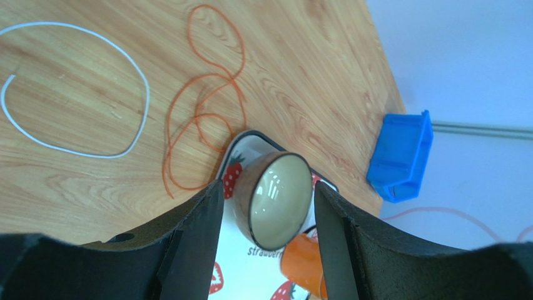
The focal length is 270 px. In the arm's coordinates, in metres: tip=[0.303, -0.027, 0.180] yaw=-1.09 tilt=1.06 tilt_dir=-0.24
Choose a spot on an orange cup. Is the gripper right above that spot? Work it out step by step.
Orange cup: pixel (302, 270)
Going straight down, the gripper lands at: (133, 150)
Offset right in the picture ≈ 0.241 m
Offset up in the picture ≈ -0.224 m
Picture right, in the arm's axes = (cos(yaw), sin(yaw)) = (cos(-1.09), sin(-1.09)) = (0.462, -0.887)
Picture up, in the arm's axes = (-sin(yaw), cos(yaw)) = (0.887, 0.462)
Move = offset right × picture right + offset up × picture up = 0.241 × (0.462, -0.887) + (-0.224) × (0.887, 0.462) = (-0.087, -0.317) m
Target = tip + move = (0.303, -0.027) + (-0.087, -0.317) = (0.216, -0.344) m
Distance to move = √((-0.087)² + (-0.317)²) = 0.329 m
Lined up (within 0.02 m)? 0.329 ≥ 0.02, so no
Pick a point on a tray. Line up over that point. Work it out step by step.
Tray: pixel (248, 278)
Going straight down, the gripper lands at: (133, 150)
Offset right in the picture ≈ 0.163 m
Offset up in the picture ≈ -0.220 m
Picture right, in the arm's axes = (cos(yaw), sin(yaw)) = (cos(-1.09), sin(-1.09)) = (0.462, -0.887)
Picture up, in the arm's axes = (-sin(yaw), cos(yaw)) = (0.887, 0.462)
Move = offset right × picture right + offset up × picture up = 0.163 × (0.462, -0.887) + (-0.220) × (0.887, 0.462) = (-0.120, -0.246) m
Target = tip + move = (0.303, -0.027) + (-0.120, -0.246) = (0.183, -0.273) m
Distance to move = √((-0.120)² + (-0.246)²) = 0.274 m
Lined up before moving (within 0.02 m)? 0.274 ≥ 0.02, so no
